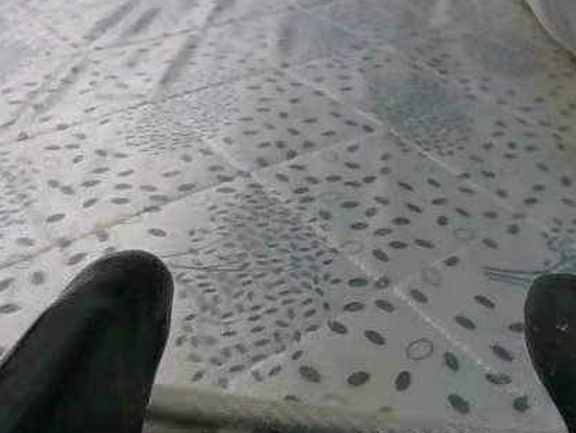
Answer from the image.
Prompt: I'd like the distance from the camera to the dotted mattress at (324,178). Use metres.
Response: about 0.299m

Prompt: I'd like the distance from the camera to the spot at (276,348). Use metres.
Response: about 0.209m

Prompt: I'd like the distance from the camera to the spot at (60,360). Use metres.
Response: about 0.067m

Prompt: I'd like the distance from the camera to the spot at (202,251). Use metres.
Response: about 0.251m

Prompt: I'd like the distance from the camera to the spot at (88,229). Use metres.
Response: about 0.262m

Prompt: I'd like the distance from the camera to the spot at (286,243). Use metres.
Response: about 0.256m

